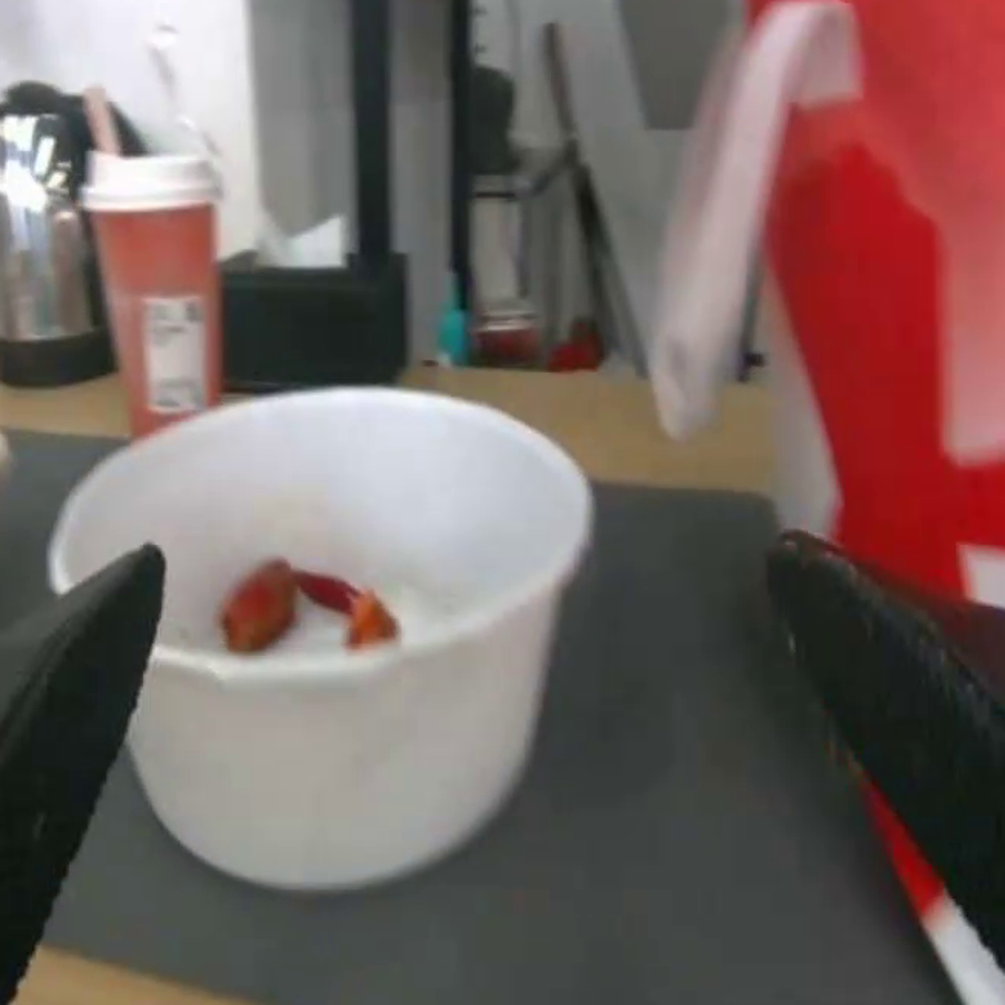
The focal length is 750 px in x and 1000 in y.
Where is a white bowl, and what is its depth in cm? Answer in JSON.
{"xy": [340, 730], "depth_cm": 24.3}
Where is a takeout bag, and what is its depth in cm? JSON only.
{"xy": [973, 316], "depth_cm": 20.3}
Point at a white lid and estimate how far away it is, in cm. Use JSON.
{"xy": [153, 183], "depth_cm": 45.8}
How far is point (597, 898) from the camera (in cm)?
27.5
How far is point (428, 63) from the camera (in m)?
1.244
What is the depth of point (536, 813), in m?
0.311
